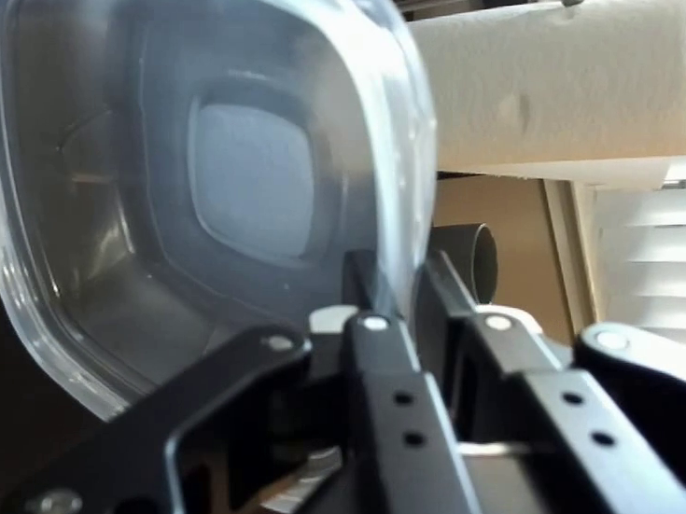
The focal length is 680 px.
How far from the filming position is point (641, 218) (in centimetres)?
108.1

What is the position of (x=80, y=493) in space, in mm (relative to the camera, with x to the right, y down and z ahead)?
(-33, 30, 84)

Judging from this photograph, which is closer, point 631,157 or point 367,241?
point 367,241

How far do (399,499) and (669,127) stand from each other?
50.5 centimetres

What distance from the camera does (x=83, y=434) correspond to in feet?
1.274

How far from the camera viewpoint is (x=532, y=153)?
21.74 inches

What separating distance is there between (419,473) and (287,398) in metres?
0.040

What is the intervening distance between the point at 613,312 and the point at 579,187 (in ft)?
0.860

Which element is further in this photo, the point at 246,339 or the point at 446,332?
the point at 446,332

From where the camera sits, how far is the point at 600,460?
8.9 centimetres

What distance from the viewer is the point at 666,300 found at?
1.134 meters

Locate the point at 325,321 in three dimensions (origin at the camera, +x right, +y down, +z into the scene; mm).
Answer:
(-4, 13, 144)

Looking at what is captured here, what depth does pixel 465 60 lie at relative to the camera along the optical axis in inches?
21.43

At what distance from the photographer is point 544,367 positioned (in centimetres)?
11.6

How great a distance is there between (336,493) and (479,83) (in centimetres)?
49.0

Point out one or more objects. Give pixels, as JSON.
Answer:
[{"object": "clear plastic container", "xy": [88, 172]}]

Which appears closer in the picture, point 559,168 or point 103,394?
point 103,394

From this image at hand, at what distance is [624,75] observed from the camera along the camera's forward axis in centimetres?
50.0
